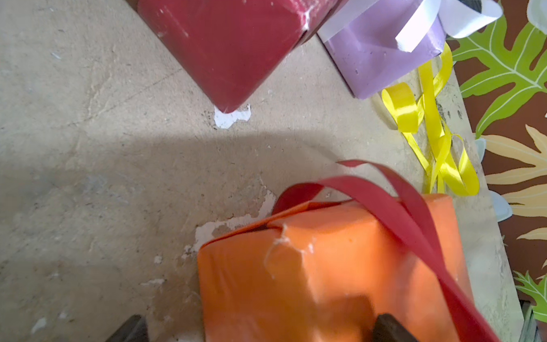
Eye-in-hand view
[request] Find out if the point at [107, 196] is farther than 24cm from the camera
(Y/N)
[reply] N
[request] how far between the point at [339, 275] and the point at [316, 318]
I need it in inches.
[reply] approximately 0.6in
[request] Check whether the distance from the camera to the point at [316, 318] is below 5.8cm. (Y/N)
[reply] N
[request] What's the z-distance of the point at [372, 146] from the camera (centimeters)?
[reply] approximately 28.0cm
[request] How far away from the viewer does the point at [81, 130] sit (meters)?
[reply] approximately 0.118m
